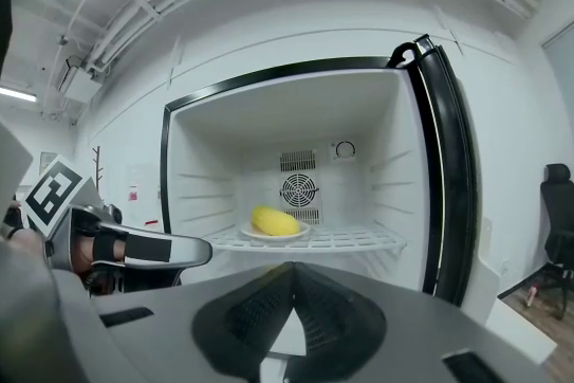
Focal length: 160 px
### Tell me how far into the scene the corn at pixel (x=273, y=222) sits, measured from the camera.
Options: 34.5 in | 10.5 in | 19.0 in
10.5 in

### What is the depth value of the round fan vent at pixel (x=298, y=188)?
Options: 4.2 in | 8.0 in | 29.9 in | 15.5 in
15.5 in

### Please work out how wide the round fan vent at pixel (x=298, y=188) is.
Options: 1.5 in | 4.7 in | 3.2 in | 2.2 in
3.2 in

